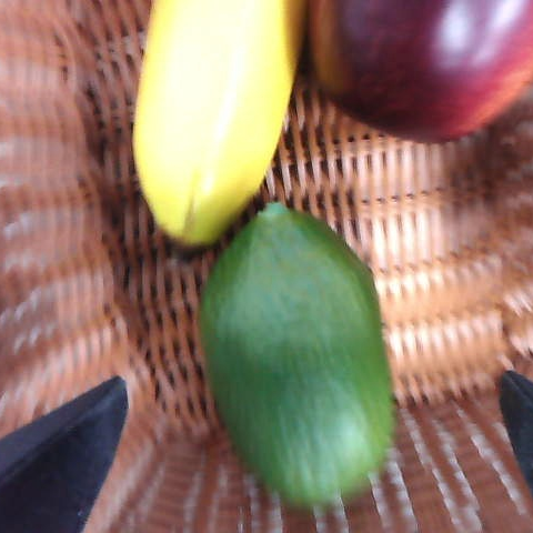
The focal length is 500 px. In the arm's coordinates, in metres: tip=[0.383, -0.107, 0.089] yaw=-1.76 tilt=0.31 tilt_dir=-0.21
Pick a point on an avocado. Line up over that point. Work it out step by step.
Avocado: at (291, 321)
Going straight down, the gripper lands at: (319, 383)
Offset right in the picture ~ -0.007 m
Offset up in the picture ~ 0.016 m
Picture right, in the arm's axes = (cos(yaw), sin(yaw)) = (cos(-1.76), sin(-1.76)) = (-0.188, -0.982)
Picture up, in the arm's axes = (-sin(yaw), cos(yaw)) = (0.982, -0.188)
Move = offset right * picture right + offset up * picture up = -0.007 * (-0.188, -0.982) + 0.016 * (0.982, -0.188) = (0.017, 0.004) m
New position = tip + move = (0.383, -0.107) + (0.017, 0.004) = (0.400, -0.103) m
Length of the move = sqrt(0.017**2 + 0.004**2) = 0.017 m
Lined up already (within 0.02 m)? 0.017 < 0.02, so yes
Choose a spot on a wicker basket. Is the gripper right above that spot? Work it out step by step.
Wicker basket: at (509, 239)
Going straight down, the gripper lands at: (319, 383)
Offset right in the picture ~ 0.065 m
Offset up in the picture ~ 0.036 m
Picture right, in the arm's axes = (cos(yaw), sin(yaw)) = (cos(-1.76), sin(-1.76)) = (-0.188, -0.982)
Picture up, in the arm's axes = (-sin(yaw), cos(yaw)) = (0.982, -0.188)
Move = offset right * picture right + offset up * picture up = 0.065 * (-0.188, -0.982) + 0.036 * (0.982, -0.188) = (0.023, -0.071) m
New position = tip + move = (0.383, -0.107) + (0.023, -0.071) = (0.406, -0.178) m
Length of the move = sqrt(0.023**2 + (-0.071)**2) = 0.075 m
Lined up (within 0.02 m)? 0.075 >= 0.02, so no
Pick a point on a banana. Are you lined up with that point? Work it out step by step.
Banana: at (220, 61)
Going straight down, the gripper lands at: (319, 383)
Offset right in the picture ~ -0.025 m
Offset up in the picture ~ 0.083 m
Picture right, in the arm's axes = (cos(yaw), sin(yaw)) = (cos(-1.76), sin(-1.76)) = (-0.188, -0.982)
Picture up, in the arm's axes = (-sin(yaw), cos(yaw)) = (0.982, -0.188)
Move = offset right * picture right + offset up * picture up = -0.025 * (-0.188, -0.982) + 0.083 * (0.982, -0.188) = (0.086, 0.009) m
New position = tip + move = (0.383, -0.107) + (0.086, 0.009) = (0.469, -0.098) m
Length of the move = sqrt(0.086**2 + 0.009**2) = 0.086 m
Lined up (within 0.02 m)? 0.086 >= 0.02, so no
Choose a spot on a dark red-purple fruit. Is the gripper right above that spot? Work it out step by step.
Dark red-purple fruit: at (422, 69)
Going straight down, the gripper lands at: (319, 383)
Offset right in the picture ~ 0.025 m
Offset up in the picture ~ 0.076 m
Picture right, in the arm's axes = (cos(yaw), sin(yaw)) = (cos(-1.76), sin(-1.76)) = (-0.188, -0.982)
Picture up, in the arm's axes = (-sin(yaw), cos(yaw)) = (0.982, -0.188)
Move = offset right * picture right + offset up * picture up = 0.025 * (-0.188, -0.982) + 0.076 * (0.982, -0.188) = (0.070, -0.039) m
New position = tip + move = (0.383, -0.107) + (0.070, -0.039) = (0.453, -0.146) m
Length of the move = sqrt(0.070**2 + (-0.039)**2) = 0.080 m
Lined up (within 0.02 m)? 0.080 >= 0.02, so no
